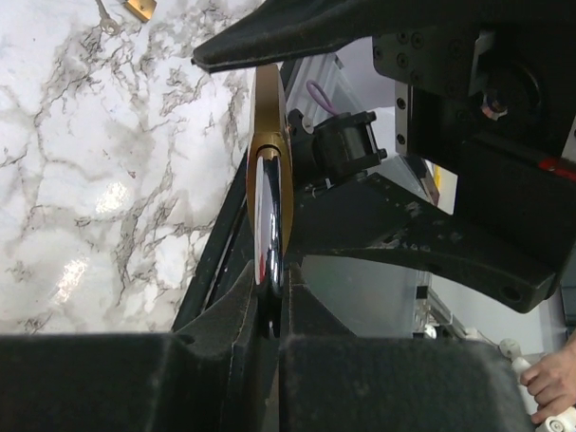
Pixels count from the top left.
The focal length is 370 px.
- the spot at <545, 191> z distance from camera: 12.8 cm
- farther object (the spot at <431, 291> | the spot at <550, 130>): the spot at <431, 291>
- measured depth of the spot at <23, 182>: 29.5 cm
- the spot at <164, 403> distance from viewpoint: 3.5 cm
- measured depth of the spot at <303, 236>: 17.8 cm
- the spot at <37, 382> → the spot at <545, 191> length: 14.9 cm
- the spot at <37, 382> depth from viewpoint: 3.2 cm
